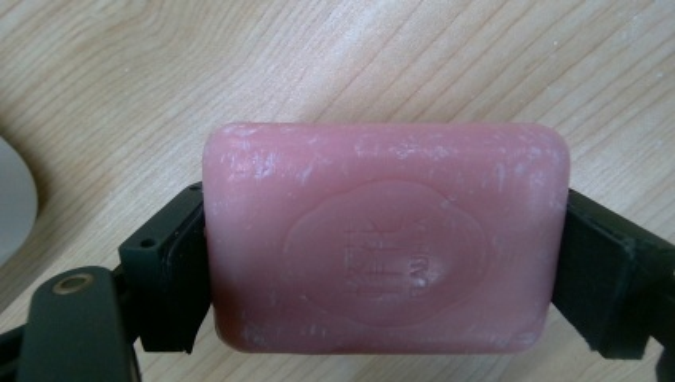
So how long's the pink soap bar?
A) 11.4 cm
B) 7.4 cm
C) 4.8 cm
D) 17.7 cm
B
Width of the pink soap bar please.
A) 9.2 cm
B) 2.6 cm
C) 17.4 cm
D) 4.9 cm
D
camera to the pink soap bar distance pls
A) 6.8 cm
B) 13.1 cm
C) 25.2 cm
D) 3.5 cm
A
